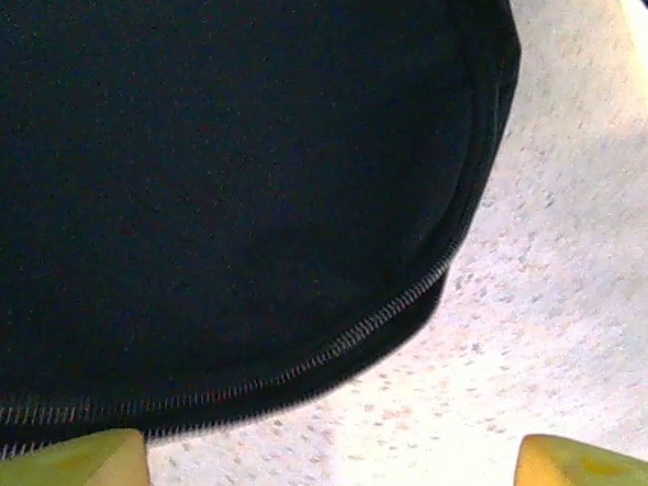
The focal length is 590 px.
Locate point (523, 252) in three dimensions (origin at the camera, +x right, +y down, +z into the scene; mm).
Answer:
(106, 5, 314)

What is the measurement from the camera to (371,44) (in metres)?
0.239

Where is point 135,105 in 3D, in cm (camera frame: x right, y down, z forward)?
(-6.3, -4.6, 19.6)

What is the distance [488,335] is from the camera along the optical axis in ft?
0.955

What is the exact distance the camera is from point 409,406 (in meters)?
0.261

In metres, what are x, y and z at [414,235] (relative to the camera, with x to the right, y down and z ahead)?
(0.031, -0.003, 0.201)

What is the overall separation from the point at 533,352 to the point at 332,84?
176 mm

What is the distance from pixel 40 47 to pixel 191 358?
11.0 centimetres

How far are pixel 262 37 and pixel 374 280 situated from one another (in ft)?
0.340

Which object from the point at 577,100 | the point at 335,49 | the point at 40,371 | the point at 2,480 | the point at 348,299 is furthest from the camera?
the point at 577,100

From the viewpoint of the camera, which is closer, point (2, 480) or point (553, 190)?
point (2, 480)

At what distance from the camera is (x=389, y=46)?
0.240 meters

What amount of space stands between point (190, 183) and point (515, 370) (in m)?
0.192

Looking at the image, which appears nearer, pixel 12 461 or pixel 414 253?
pixel 12 461

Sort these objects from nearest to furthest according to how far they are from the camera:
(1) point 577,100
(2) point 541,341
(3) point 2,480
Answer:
(3) point 2,480 → (2) point 541,341 → (1) point 577,100

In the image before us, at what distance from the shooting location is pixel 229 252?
0.190 m

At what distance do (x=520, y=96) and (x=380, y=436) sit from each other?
0.208m

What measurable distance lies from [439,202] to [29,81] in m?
0.140

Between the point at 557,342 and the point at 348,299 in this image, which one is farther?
the point at 557,342

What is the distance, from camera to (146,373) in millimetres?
163

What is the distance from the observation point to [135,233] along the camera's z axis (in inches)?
7.15

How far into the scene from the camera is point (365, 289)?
0.191 metres

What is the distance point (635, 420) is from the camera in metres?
0.333
